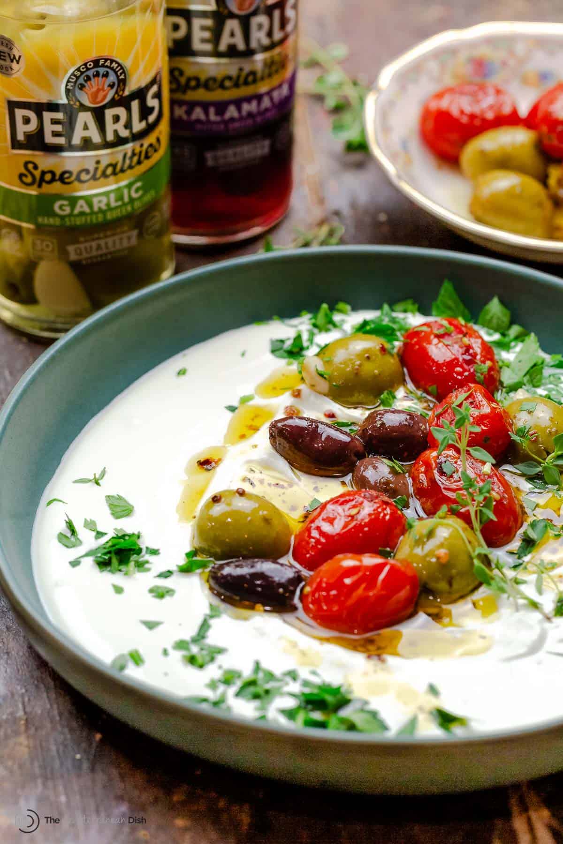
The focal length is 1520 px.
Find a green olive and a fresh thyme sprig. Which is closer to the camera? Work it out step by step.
Green olive: pixel (353, 371), depth ≈ 42.9 cm
Fresh thyme sprig: pixel (479, 505), depth ≈ 37.9 cm
Depths: 37.9 < 42.9
Closer to the camera: fresh thyme sprig
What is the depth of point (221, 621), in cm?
36.5
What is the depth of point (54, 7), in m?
0.420
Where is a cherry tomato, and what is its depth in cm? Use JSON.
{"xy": [361, 592], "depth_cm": 35.7}
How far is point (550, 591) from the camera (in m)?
0.375
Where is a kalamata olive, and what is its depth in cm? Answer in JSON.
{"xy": [315, 447], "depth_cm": 40.0}
